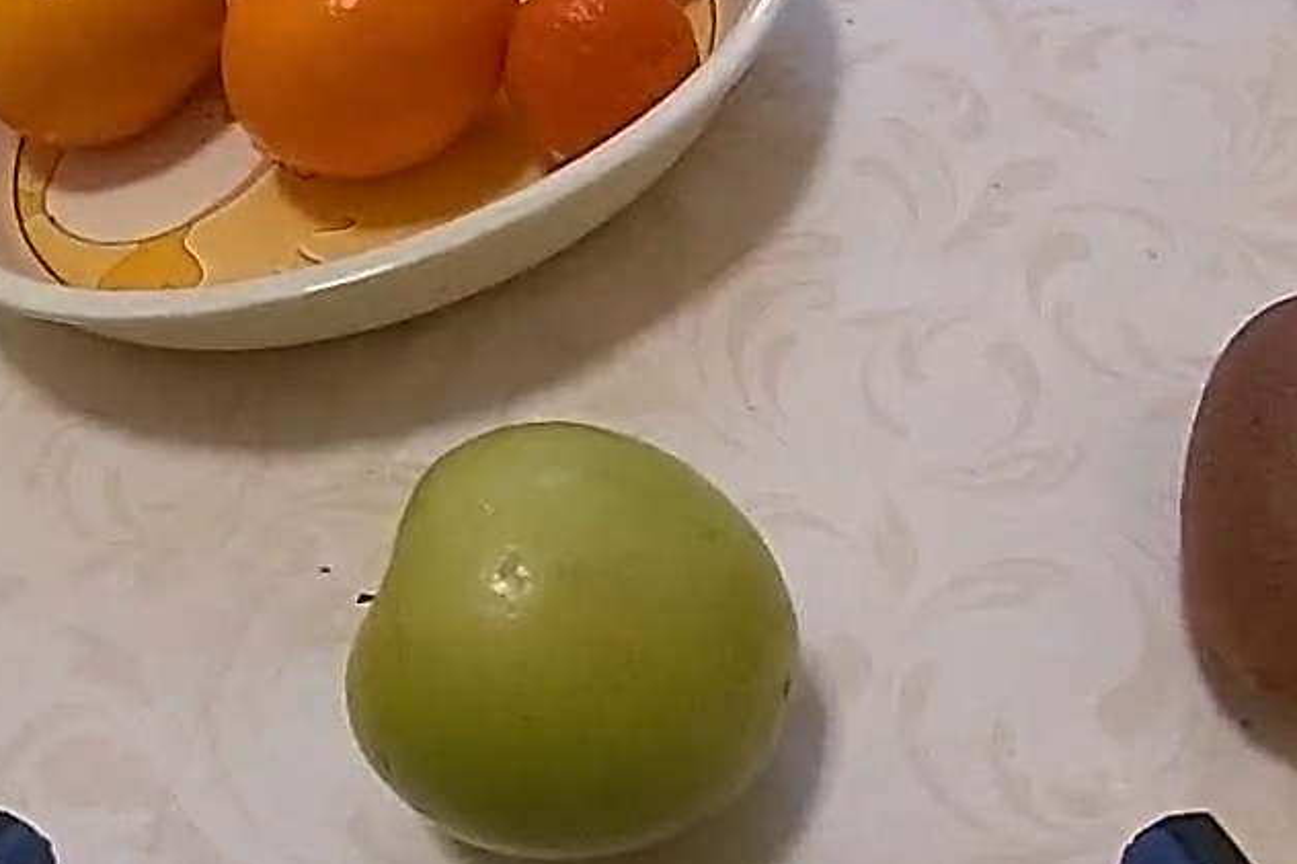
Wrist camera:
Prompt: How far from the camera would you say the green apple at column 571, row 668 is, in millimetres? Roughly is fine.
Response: 137

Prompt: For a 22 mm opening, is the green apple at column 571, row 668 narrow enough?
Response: no

